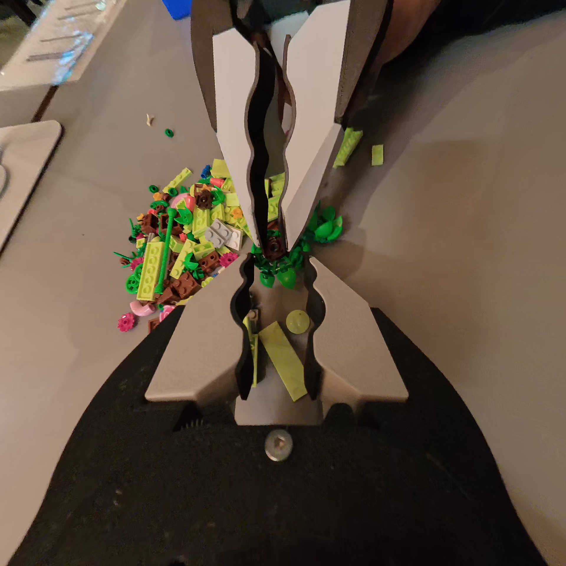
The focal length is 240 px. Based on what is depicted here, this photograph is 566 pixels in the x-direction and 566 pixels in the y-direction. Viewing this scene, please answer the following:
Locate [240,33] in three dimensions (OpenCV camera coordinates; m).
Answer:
(-0.020, -0.118, 0.112)

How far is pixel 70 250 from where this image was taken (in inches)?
9.23

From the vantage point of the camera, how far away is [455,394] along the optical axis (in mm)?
64

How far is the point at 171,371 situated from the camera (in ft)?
0.228

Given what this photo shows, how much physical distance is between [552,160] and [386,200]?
4.03 inches

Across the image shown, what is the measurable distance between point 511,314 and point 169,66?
0.423 metres

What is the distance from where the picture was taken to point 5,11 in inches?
101.64

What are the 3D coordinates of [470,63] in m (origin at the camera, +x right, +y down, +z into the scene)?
(0.150, -0.176, 0.191)

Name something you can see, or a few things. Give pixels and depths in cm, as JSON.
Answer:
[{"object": "grey table", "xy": [444, 245], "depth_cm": 15.3}, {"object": "lime tile", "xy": [283, 361], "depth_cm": 15.2}]

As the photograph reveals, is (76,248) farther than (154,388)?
Yes

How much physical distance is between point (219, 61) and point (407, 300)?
0.165 metres

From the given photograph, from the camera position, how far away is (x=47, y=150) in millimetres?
292

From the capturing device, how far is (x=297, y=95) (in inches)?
4.15

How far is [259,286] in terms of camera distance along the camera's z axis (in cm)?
17.5

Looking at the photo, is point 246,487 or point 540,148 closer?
point 246,487

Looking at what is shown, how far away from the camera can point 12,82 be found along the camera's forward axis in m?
0.385

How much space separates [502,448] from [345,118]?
0.174m

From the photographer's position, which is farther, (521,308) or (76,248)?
(76,248)
